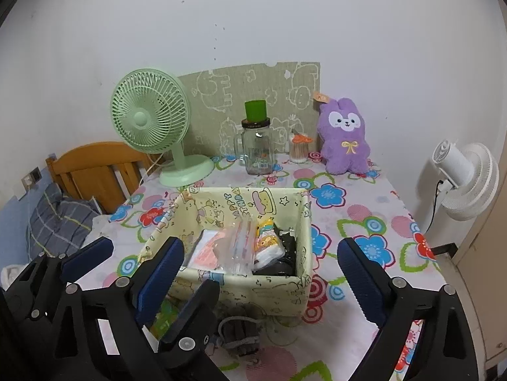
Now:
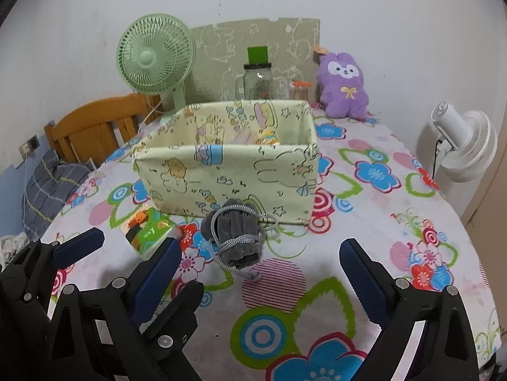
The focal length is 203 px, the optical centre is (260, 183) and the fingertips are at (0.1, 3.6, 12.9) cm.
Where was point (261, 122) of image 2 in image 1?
[260, 209]
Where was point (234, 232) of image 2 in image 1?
[238, 335]
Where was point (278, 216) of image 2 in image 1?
[275, 313]
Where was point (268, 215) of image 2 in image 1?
[267, 312]
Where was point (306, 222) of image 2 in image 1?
[300, 315]
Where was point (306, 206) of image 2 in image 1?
[300, 309]
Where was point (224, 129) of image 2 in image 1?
[224, 213]
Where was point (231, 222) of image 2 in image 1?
[235, 328]
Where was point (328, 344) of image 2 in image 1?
out of view
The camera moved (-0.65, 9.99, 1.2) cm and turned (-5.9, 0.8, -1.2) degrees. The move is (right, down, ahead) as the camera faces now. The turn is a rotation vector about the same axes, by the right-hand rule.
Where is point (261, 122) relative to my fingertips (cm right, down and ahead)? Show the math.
In image 1: (260, 209)
Lens distortion: small
Without the rotation = (260, 209) rotated by (5.9, -0.8, 1.2) degrees = (257, 188)
Shift in y = 188 - 122 = 66 px
Pixels from centre = 188 - 183 = 5 px
Depth = (focal length · move down - pixels from centre · move ahead) / shift = (203 · 9.99 - 5 · 1.2) / 66 = (2027.97 - 6) / 66 = 2021.97 / 66 = 30.6 cm
Right of the camera ≈ 0.2 cm
Down from the camera ≈ -9.4 cm
From the fingertips = (right, down, depth) - fingertips = (0.2, -9.4, 30.6) - (0.1, 3.6, 12.9) = (0.1, -13.0, 17.7) cm
Between the fingers? no
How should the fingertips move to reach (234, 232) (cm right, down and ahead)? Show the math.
In image 1: (238, 335)
Lens distortion: too large to triangulate
Depth by eye ≈ 17.5 cm
Right of the camera = (x - centre x) · depth / focal length = (234 - 260) · 17.5 / 203 = -2.2 cm
Down from the camera = (y - centre y) · depth / focal length = (232 - 183) · 17.5 / 203 = 4.2 cm
From the fingertips = (right, down, depth) - fingertips = (-2.2, 4.2, 17.5) - (0.1, 3.6, 12.9) = (-2.3, 0.6, 4.6) cm
Between the fingers? no
